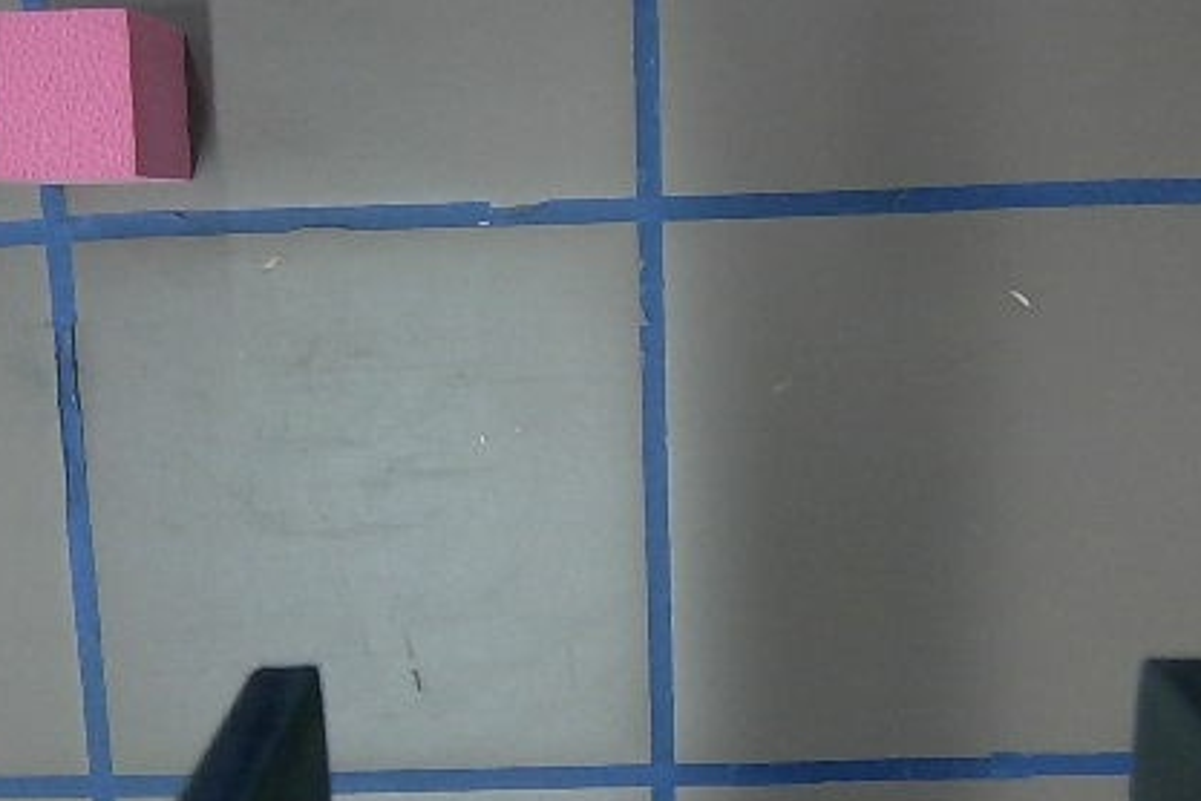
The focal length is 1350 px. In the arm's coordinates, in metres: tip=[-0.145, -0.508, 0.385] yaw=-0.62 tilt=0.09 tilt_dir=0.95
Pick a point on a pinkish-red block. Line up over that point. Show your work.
Pinkish-red block: pixel (76, 96)
Going straight down, the gripper lands at: (683, 344)
Error right in the image ~ -0.214 m
Error up in the image ~ 0.098 m
Image right, in the arm's axes = (cos(yaw), sin(yaw)) = (cos(-0.62), sin(-0.62)) = (0.814, -0.581)
Image up, in the arm's axes = (-sin(yaw), cos(yaw)) = (0.581, 0.814)
Move = error right * image right + error up * image up = -0.214 * (0.814, -0.581) + 0.098 * (0.581, 0.814) = (-0.117, 0.204) m
Target = tip + move = (-0.145, -0.508) + (-0.117, 0.204) = (-0.262, -0.304) m
Length of the move = sqrt((-0.117)**2 + 0.204**2) = 0.235 m
Lined up already (within 0.02 m)? 0.235 >= 0.02, so no
